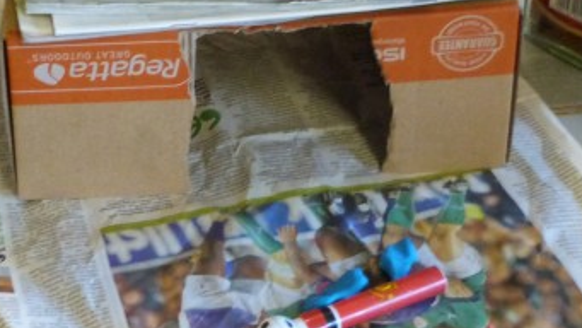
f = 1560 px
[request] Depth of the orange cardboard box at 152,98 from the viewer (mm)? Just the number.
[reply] 788
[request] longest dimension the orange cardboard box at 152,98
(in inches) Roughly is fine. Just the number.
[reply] 10
